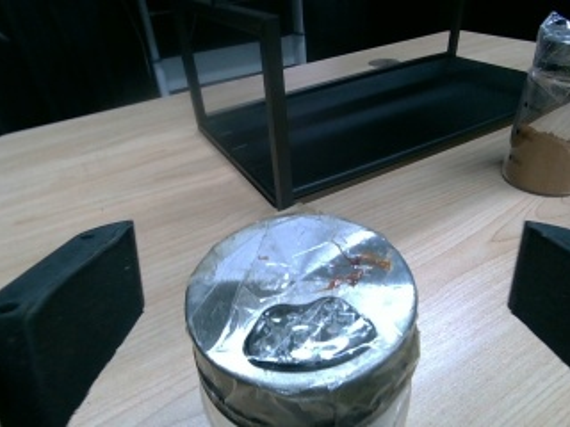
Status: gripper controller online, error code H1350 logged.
Let me know the depth of the spot at (x=109, y=191). Answer in cm. Round it. Don't use digits.
Thirty centimetres.
Estimate the distance from the camera to the spot at (x=171, y=107). Answer in cm. Round it. Don't use digits.
Forty-four centimetres.
What distance is the foil-lidded jar at (x=300, y=308) from the camera at in cm? Round it. Don't use digits.
Eight centimetres.
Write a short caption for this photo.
Gripper over a metal-lidded jar
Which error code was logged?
H1350
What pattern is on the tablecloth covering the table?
There's no tablecloth; the table's wood-grain surface is bare.
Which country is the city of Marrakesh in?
Morocco
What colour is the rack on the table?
Black
